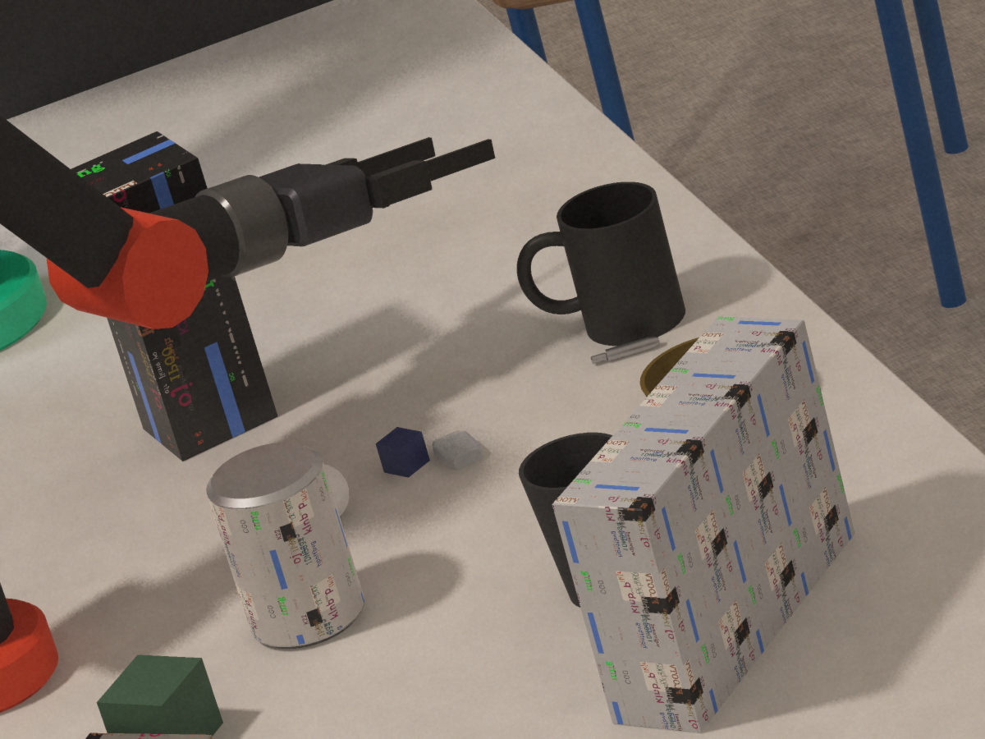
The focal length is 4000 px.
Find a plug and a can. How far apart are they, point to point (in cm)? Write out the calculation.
Plug: at (457, 449), depth ≈ 263.5 cm
Can: at (286, 545), depth ≈ 244.3 cm
Offset in the image plane ≈ 11.7 cm
Depth offset = 263.5 - 244.3 = 19.2 cm
Total distance = √(offset in the image plane² + depth offset²) = √(11.7² + 19.2²) = 22.5 cm
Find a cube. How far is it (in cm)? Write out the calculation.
Location: (402, 452)
Edge pixels: (395, 428), (409, 475)
Size in the image = √((409 - 395)² + (475 - 428)²) = 49 px
True size ≈ 3.4 cm
Depth = focal length × true size / size in the image = 4000 × 3.4 / 49 = 277.6 cm
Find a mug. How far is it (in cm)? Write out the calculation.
Location: (612, 264)
Edge pixels: (576, 195), (614, 345)
Size in the image = √((614 - 576)² + (345 - 195)²) = 155 px
True size ≈ 10.7 cm
Depth = focal length × true size / size in the image = 4000 × 10.7 / 155 = 276.1 cm
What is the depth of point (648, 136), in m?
4.89
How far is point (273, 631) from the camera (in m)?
2.48
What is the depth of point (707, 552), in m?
2.28
